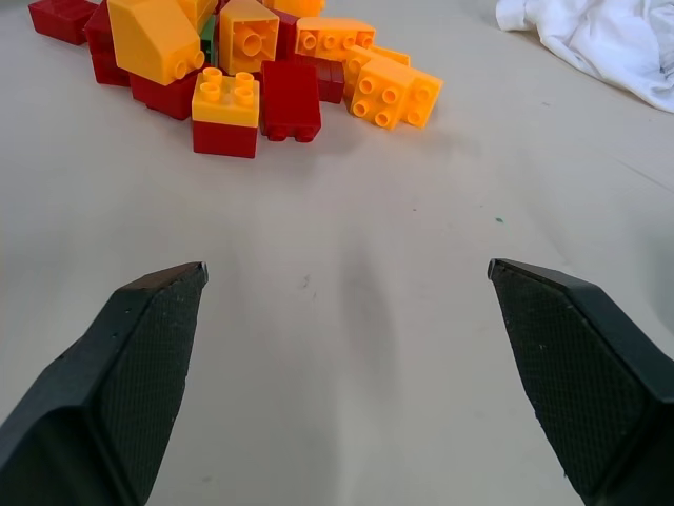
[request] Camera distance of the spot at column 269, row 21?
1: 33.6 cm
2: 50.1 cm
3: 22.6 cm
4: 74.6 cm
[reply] 3
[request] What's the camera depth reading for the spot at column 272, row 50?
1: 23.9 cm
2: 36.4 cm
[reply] 1
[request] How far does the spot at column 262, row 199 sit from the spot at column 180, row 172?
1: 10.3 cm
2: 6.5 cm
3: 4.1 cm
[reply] 3
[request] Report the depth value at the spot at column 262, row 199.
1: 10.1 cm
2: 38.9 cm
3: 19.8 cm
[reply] 3
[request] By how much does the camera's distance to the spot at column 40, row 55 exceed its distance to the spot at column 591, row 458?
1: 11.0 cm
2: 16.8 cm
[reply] 2
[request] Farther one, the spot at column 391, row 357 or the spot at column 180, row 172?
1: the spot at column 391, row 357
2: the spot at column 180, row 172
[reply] 2
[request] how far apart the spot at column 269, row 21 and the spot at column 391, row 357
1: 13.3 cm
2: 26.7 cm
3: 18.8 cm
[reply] 3
